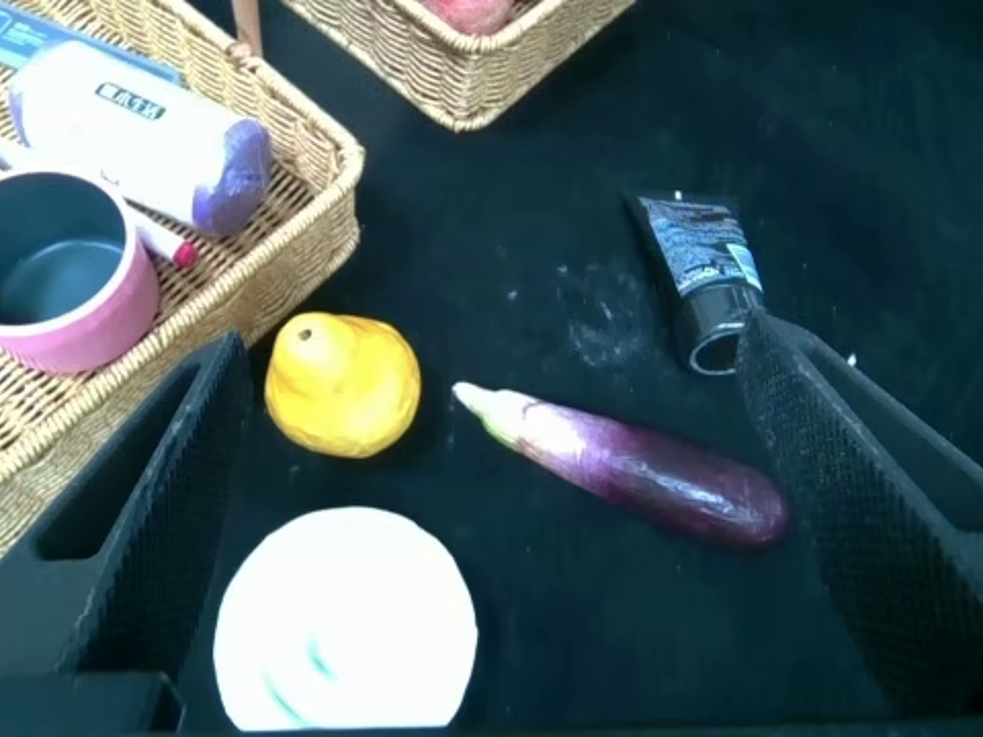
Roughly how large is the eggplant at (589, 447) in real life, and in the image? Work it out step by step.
True size ≈ 17.1 cm
Edge pixels: (456, 392), (784, 529)
Size in pixels = √((784 - 456)² + (529 - 392)²) = 355 px
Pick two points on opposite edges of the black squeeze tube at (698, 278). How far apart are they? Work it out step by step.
True size ≈ 5.3 cm
Edge pixels: (663, 290), (752, 260)
Size in pixels = √((752 - 663)² + (290 - 260)²) = 94 px
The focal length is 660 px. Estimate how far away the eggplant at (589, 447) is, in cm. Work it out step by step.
Distance = focal length × true size / size in pixels = 660 × 17.1 / 355 = 31.8 cm
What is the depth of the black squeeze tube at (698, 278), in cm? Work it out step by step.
Distance = focal length × true size / size in pixels = 660 × 5.3 / 94 = 37.2 cm
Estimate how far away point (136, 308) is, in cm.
31.0
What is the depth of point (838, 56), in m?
0.499
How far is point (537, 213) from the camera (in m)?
0.409
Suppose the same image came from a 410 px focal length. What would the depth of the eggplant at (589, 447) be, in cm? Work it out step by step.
Distance = focal length × true size / size in pixels = 410 × 17.1 / 355 = 19.7 cm
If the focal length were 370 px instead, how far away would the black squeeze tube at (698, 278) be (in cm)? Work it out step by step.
Distance = focal length × true size / size in pixels = 370 × 5.3 / 94 = 20.9 cm
